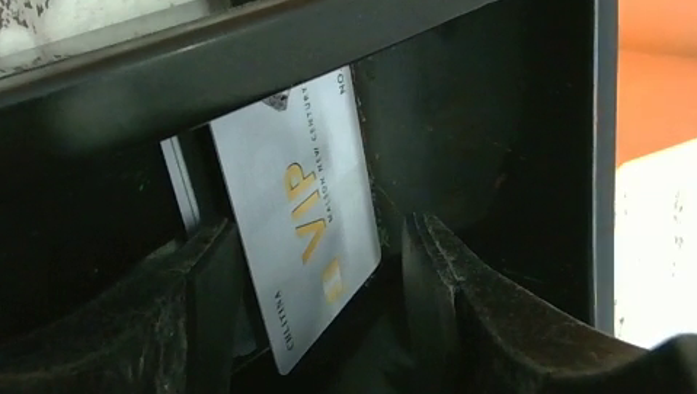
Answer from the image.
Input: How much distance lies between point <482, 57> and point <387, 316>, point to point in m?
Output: 0.086 m
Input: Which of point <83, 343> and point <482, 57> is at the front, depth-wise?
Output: point <83, 343>
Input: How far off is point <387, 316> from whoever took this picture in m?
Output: 0.187 m
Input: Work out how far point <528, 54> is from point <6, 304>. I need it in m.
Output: 0.120 m
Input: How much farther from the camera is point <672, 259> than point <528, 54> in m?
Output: 0.268 m
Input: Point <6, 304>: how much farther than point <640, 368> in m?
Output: 0.094 m
